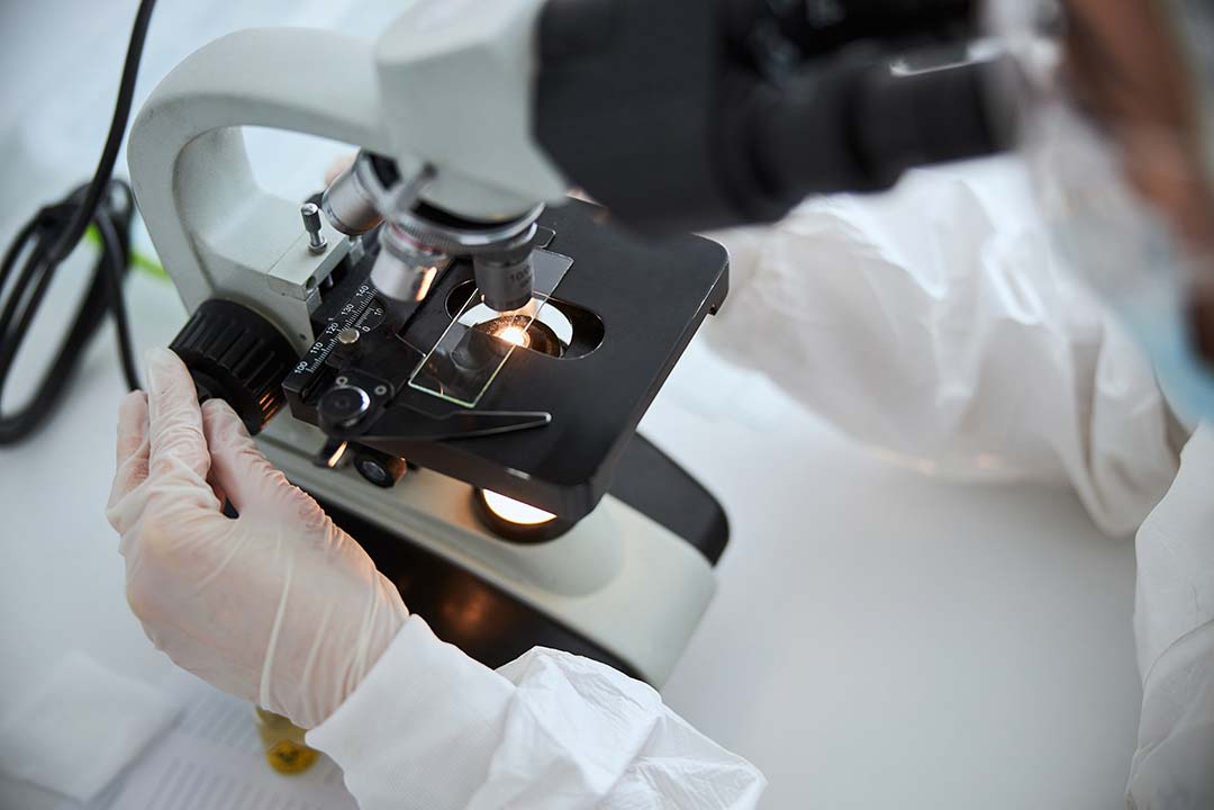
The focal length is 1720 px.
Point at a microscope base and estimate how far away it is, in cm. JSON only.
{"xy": [543, 583], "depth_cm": 67.4}
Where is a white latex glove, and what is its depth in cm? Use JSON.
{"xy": [242, 568], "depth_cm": 60.2}
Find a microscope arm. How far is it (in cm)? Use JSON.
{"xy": [222, 173], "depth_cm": 63.2}
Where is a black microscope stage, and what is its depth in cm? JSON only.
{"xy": [568, 387], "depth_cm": 61.2}
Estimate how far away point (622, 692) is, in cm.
61.9
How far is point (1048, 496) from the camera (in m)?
0.794
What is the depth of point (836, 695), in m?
0.735
